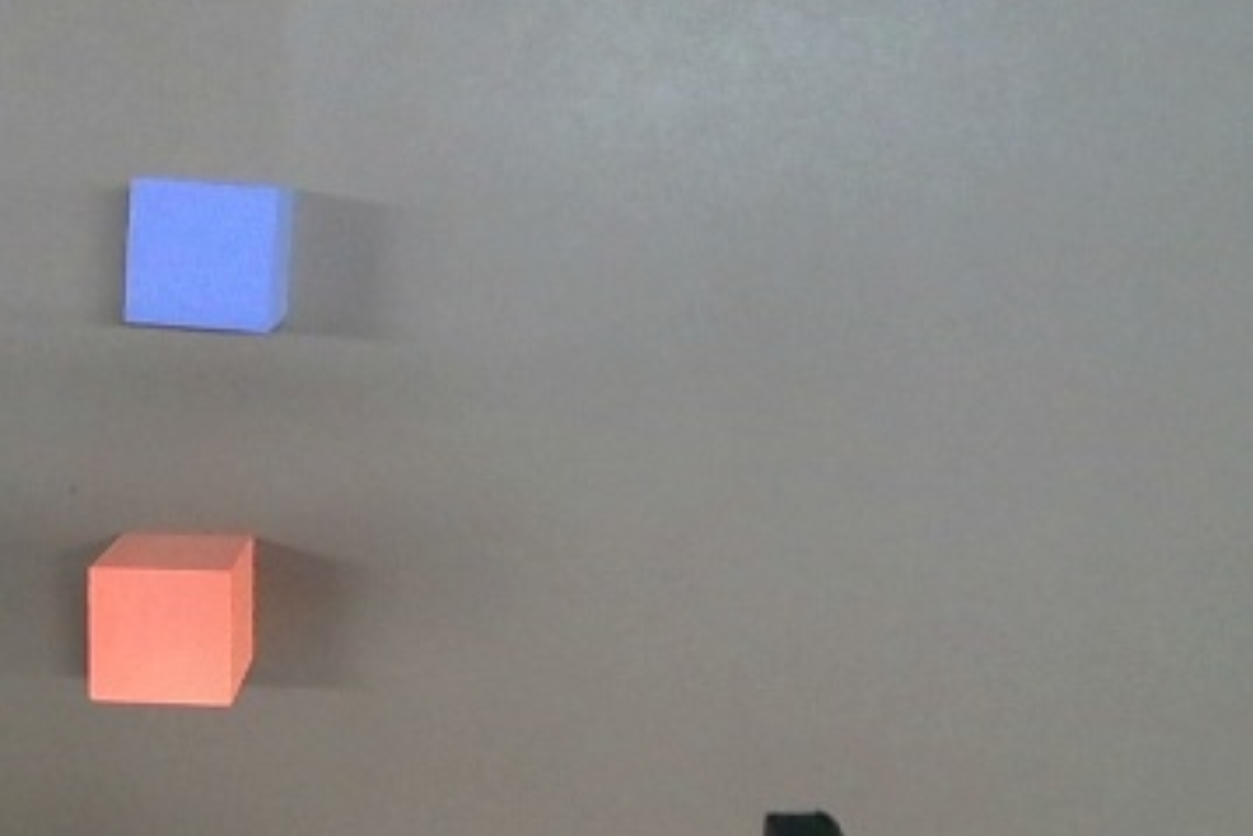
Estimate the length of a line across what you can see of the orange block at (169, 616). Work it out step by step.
True span ≈ 7.3 cm
Edge pixels: (166, 700), (173, 536)
Span in pixels = √((173 − 166)² + (700 − 536)²) = 164 px
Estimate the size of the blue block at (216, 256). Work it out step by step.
True span ≈ 6.6 cm
Edge pixels: (127, 251), (288, 260)
Span in pixels = √((288 − 127)² + (260 − 251)²) = 161 px
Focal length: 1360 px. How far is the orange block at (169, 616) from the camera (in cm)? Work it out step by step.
Depth = focal length × true span / span in pixels = 1360 × 7.3 / 164 = 60.5 cm
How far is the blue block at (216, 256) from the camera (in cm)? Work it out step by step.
Depth = focal length × true span / span in pixels = 1360 × 6.6 / 161 = 55.8 cm
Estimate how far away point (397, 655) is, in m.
0.64
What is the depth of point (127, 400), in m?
0.63
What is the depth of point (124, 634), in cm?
58.2
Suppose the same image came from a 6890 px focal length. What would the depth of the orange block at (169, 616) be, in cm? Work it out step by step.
Depth = focal length × true span / span in pixels = 6890 × 7.3 / 164 = 306.7 cm
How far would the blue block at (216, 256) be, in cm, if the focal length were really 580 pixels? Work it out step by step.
Depth = focal length × true span / span in pixels = 580 × 6.6 / 161 = 23.8 cm
